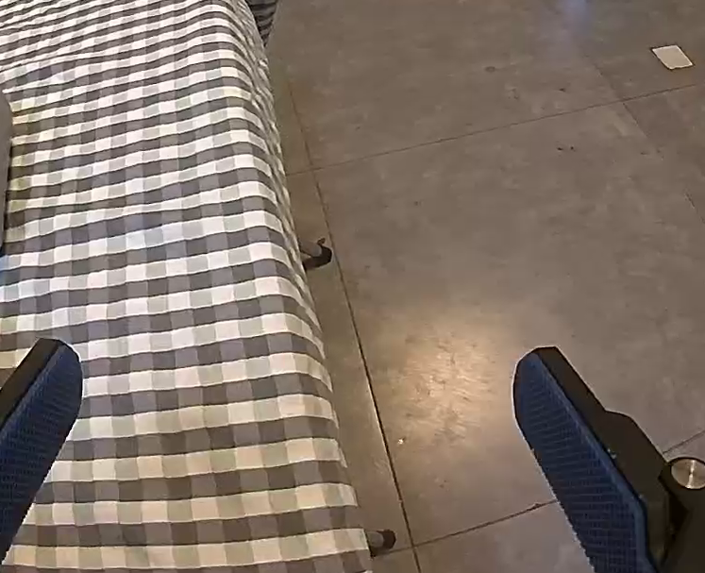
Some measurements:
Weighing the surface at (484, 307) against the surface at (659, 70) for camera distance, the nearer is the surface at (484, 307).
Weighing the surface at (1, 3) against the surface at (434, 12) for camera distance, the nearer is the surface at (1, 3).
Weighing the surface at (558, 212) against the surface at (203, 179) for camera distance, the nearer is the surface at (203, 179).
The real-world distance between the surface at (1, 3) and the surface at (659, 70) is approximately 115.4 cm.
The depth of the surface at (368, 421) is 75.2 cm.
